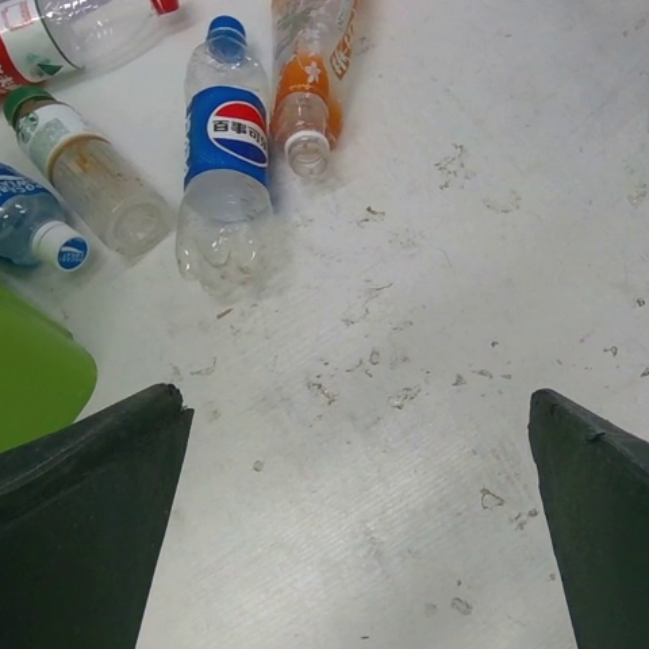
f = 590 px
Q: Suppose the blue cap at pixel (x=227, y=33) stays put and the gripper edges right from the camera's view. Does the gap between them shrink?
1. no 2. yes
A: 1
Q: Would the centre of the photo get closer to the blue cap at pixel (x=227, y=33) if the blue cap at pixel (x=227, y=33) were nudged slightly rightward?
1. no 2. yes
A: 2
